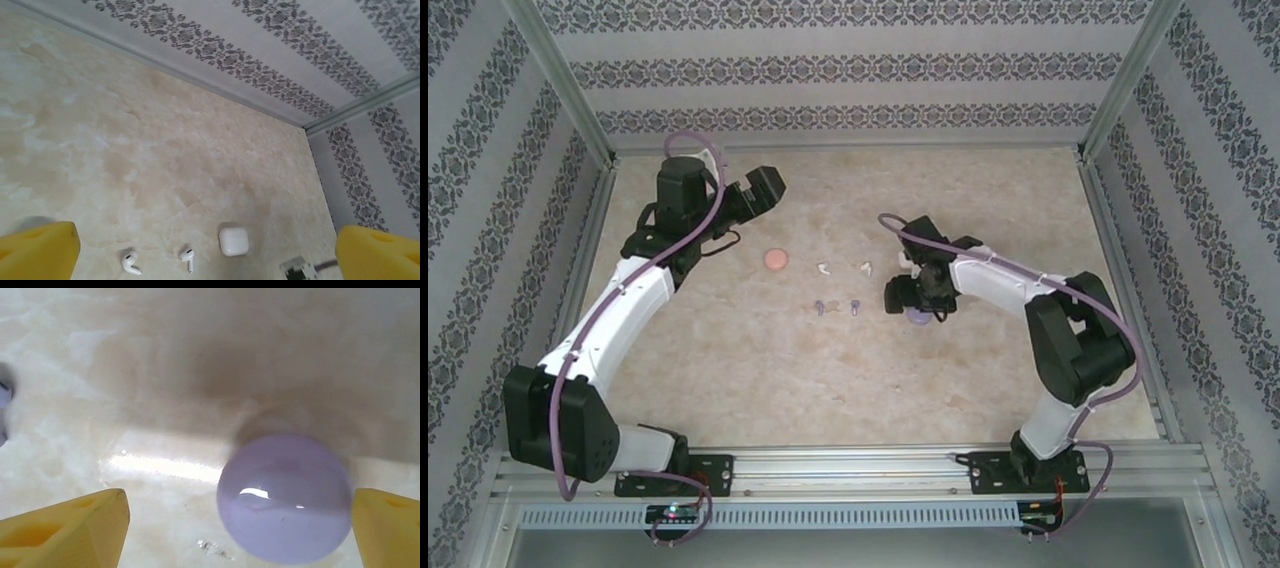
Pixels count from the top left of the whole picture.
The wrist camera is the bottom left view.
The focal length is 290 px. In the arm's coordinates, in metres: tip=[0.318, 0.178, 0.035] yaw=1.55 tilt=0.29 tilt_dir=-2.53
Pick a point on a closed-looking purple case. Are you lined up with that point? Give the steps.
Closed-looking purple case: pixel (285, 498)
Spot straight below the gripper: (244, 489)
Offset right in the picture ~ 0.014 m
Offset up in the picture ~ -0.003 m
Picture right, in the arm's axes = (cos(yaw), sin(yaw)) = (cos(1.55), sin(1.55)) = (0.021, 1.000)
Picture up, in the arm's axes = (-sin(yaw), cos(yaw)) = (-1.000, 0.021)
Move = offset right * picture right + offset up * picture up = 0.014 * (0.021, 1.000) + (-0.003) * (-1.000, 0.021) = (0.003, 0.014) m
New position = tip + move = (0.318, 0.178) + (0.003, 0.014) = (0.321, 0.192) m
Length of the move = sqrt(0.003**2 + 0.014**2) = 0.014 m
Lined up (within 0.02 m)? 0.014 < 0.02, so yes
